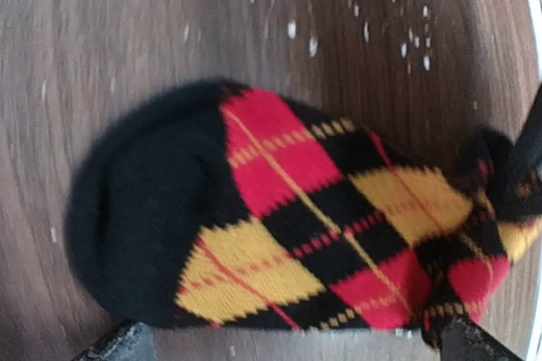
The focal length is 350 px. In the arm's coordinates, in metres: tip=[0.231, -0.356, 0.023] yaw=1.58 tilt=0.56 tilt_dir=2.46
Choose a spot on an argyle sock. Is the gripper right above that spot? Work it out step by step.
Argyle sock: pixel (233, 205)
Where the gripper would land: (279, 318)
Error right in the picture ≈ -0.015 m
Error up in the picture ≈ 0.039 m
Picture right, in the arm's axes = (cos(yaw), sin(yaw)) = (cos(1.58), sin(1.58)) = (-0.009, 1.000)
Picture up, in the arm's axes = (-sin(yaw), cos(yaw)) = (-1.000, -0.009)
Move = error right · picture right + error up · picture up = -0.015 · (-0.009, 1.000) + 0.039 · (-1.000, -0.009) = (-0.039, -0.015) m
New position = tip + move = (0.231, -0.356) + (-0.039, -0.015) = (0.192, -0.371) m
Distance to move = √((-0.039)² + (-0.015)²) = 0.042 m
Lined up (within 0.02 m)? 0.042 ≥ 0.02, so no
